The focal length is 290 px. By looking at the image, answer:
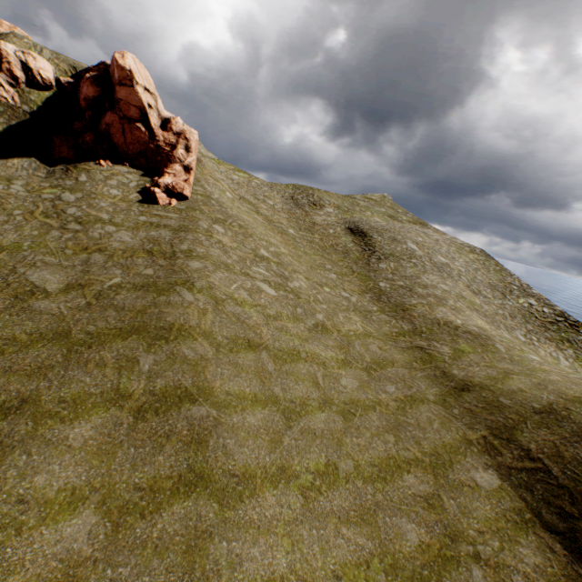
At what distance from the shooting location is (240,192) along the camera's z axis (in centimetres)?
3709

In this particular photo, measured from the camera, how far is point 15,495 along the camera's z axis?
27.3 ft

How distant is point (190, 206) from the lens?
76.0 ft

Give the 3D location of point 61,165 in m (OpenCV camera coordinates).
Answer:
(-17.40, -9.54, 22.05)

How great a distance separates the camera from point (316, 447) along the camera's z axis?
12289mm

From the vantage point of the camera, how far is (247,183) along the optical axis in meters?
43.6

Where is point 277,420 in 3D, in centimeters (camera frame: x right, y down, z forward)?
(-57, 565, 1268)

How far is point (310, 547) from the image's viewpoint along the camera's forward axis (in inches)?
367

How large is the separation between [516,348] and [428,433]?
12.9 m

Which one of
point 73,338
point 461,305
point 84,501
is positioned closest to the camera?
point 84,501

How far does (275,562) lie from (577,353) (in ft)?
130

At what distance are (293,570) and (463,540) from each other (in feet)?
21.5

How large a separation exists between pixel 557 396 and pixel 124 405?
2087 centimetres

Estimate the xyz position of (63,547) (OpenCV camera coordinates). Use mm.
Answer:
(-6165, 6952, 7875)

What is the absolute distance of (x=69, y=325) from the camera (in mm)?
13070

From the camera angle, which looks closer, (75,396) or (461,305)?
(75,396)

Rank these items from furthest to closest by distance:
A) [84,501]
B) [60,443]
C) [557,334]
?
[557,334] → [60,443] → [84,501]

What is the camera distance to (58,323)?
13.0 m

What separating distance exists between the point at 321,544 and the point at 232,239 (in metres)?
18.6

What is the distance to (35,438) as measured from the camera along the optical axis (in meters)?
9.51

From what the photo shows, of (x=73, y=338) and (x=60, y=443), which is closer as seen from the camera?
(x=60, y=443)

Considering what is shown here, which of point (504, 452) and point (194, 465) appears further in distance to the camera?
point (504, 452)

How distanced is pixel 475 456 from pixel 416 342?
349 inches
